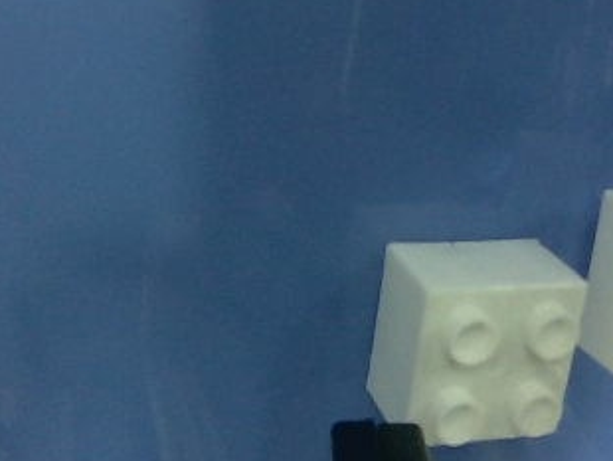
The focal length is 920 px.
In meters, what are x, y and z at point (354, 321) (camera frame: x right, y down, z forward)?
(0.009, 0.017, 0.180)

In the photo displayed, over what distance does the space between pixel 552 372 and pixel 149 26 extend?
3.77 inches

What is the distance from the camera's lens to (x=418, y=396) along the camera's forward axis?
16.6 cm

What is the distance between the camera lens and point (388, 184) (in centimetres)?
17.0

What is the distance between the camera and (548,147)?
17.7 centimetres

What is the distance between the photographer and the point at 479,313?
0.159m

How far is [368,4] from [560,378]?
0.255 ft

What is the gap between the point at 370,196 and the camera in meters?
0.170

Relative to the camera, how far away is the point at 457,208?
0.176 m

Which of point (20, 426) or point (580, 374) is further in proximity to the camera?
point (580, 374)

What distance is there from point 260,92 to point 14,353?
0.062 m

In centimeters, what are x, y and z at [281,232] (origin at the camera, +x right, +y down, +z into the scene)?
(-0.4, 0.0, 16.7)

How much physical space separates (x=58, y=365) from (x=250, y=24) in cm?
6.9

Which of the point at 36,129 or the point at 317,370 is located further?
the point at 317,370

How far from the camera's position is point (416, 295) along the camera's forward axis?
16.2cm

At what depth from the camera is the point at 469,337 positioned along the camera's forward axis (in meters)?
0.162

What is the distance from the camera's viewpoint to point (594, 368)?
0.203 meters

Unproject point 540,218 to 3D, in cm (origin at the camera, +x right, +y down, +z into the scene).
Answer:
(4.7, -0.2, 18.3)

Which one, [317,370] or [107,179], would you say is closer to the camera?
[107,179]

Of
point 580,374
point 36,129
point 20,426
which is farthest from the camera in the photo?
point 580,374

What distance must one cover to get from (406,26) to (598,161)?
2.01 inches

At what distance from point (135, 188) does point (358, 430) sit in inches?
2.18

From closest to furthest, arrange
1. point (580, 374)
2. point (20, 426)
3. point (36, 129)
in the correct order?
point (36, 129) → point (20, 426) → point (580, 374)
